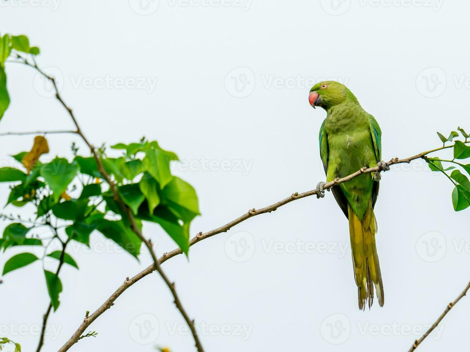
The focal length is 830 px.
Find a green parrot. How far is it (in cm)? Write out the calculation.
Position in the image: (360, 192)
Edges: (337, 83), (371, 306)
Size in pixels = sqrt((371 - 337)**2 + (306 - 83)**2) = 226 px
Physical size ~ 38.0 cm
Distance = focal length * physical size / size in pixels = 830 * 38.0 / 226 = 139.6 cm
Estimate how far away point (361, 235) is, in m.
1.365
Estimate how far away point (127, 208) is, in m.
0.708
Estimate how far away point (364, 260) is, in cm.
132.0
